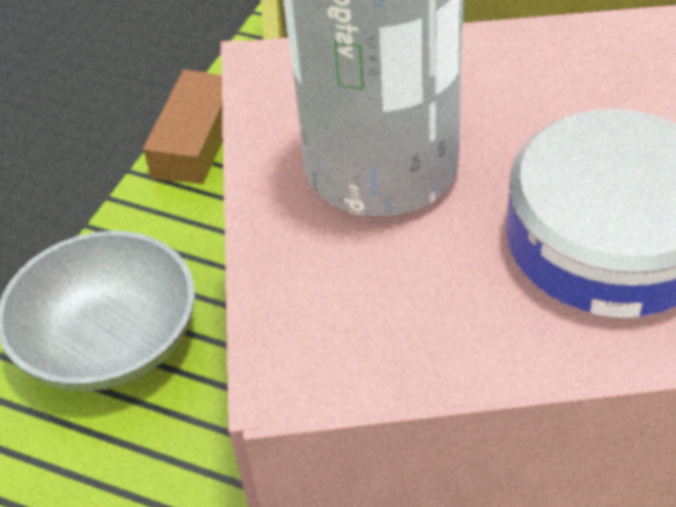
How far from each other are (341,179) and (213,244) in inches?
10.26

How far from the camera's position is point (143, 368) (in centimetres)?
59.9

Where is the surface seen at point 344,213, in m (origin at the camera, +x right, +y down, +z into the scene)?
(0.003, -0.016, 0.460)

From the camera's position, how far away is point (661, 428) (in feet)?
1.359

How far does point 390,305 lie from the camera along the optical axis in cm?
42.8

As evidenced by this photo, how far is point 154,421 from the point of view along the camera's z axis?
0.609 meters

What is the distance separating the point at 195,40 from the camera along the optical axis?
7.099ft

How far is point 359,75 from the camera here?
0.396 metres

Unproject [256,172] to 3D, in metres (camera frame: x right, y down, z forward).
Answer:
(-0.034, -0.034, 0.479)

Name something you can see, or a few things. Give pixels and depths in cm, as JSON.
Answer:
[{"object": "block", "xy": [187, 130], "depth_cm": 72.0}, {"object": "jar", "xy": [374, 26], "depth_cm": 37.9}, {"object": "bowl", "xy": [95, 310], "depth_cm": 65.6}]

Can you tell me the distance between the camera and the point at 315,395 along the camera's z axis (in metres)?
0.404

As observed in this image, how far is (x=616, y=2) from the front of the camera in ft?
2.294
